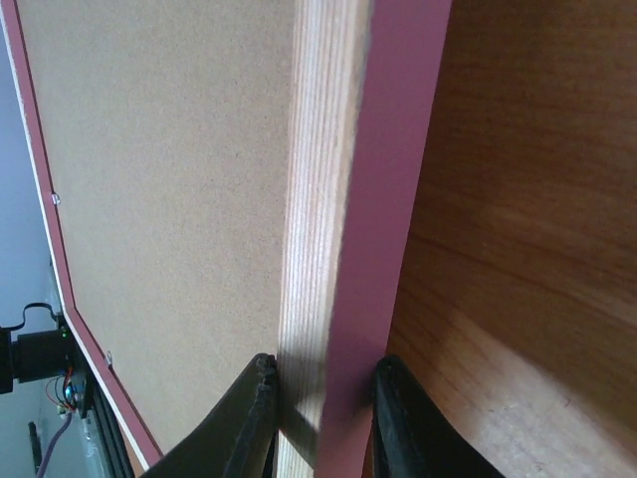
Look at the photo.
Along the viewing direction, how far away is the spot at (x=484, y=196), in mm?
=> 107 millimetres.
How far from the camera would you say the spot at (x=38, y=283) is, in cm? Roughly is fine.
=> 77 centimetres.
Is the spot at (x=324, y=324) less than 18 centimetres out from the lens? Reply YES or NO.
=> YES.
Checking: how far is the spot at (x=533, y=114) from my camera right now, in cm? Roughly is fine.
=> 10 centimetres.
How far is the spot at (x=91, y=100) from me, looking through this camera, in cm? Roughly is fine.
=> 21 centimetres.
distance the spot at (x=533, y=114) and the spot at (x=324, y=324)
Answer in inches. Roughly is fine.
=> 3 inches.
